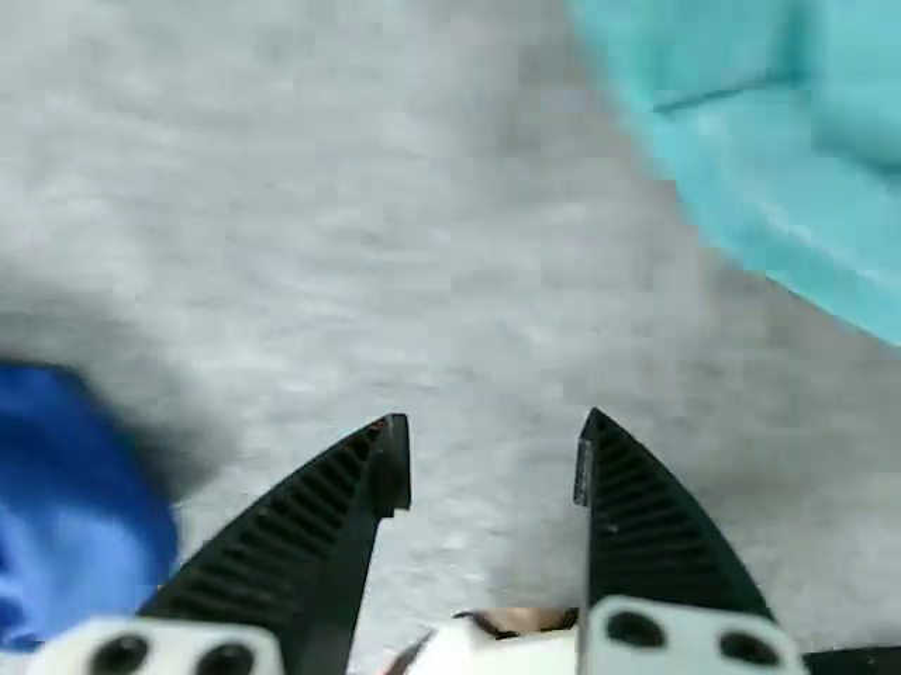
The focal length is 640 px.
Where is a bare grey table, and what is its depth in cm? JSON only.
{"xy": [354, 211], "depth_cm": 17.0}
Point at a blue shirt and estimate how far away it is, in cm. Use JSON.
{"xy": [71, 492], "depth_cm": 18.6}
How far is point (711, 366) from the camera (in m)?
0.194
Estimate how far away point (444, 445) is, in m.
0.208
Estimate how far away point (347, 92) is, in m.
0.156
